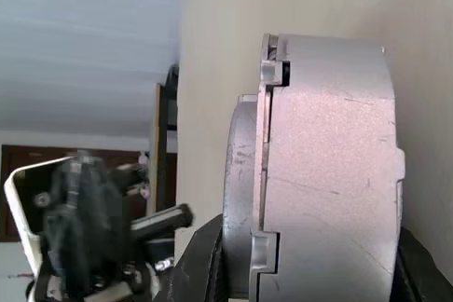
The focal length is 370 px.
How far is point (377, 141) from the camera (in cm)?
6.9
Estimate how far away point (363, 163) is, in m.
0.069
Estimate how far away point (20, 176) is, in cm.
18.3
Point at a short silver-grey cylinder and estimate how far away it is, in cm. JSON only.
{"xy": [322, 212], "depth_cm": 6.7}
